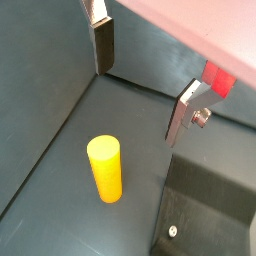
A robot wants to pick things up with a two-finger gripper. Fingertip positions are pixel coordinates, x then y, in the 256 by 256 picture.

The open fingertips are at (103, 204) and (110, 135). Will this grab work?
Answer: Yes

